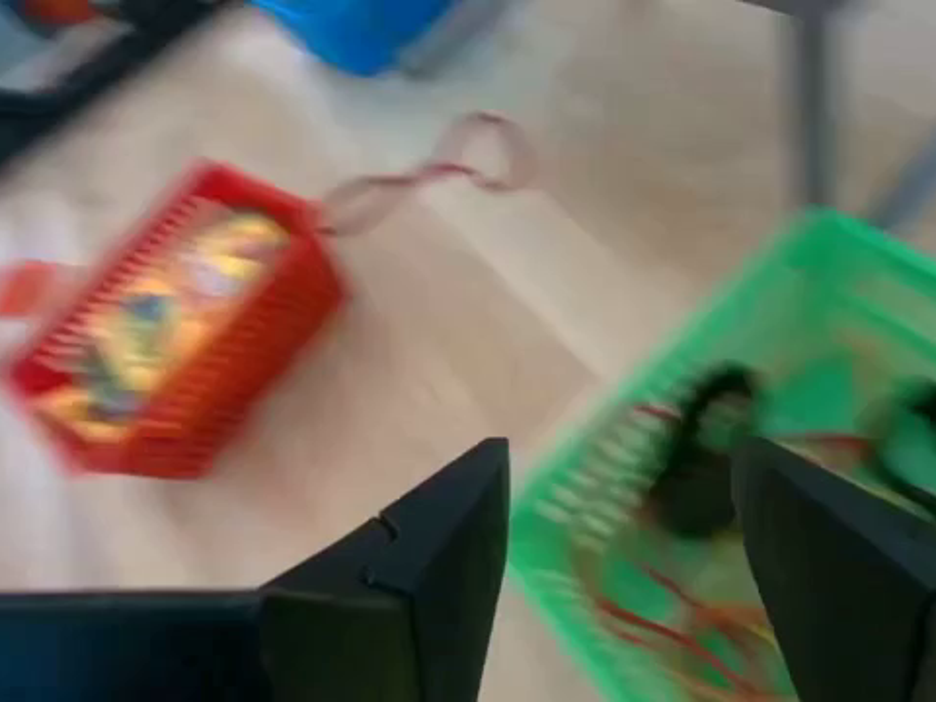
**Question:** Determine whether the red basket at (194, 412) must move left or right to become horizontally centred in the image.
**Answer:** right

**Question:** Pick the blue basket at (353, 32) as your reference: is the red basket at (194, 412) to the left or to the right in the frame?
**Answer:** left

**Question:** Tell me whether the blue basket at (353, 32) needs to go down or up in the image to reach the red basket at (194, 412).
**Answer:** down

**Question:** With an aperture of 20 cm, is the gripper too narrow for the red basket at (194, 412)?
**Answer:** no

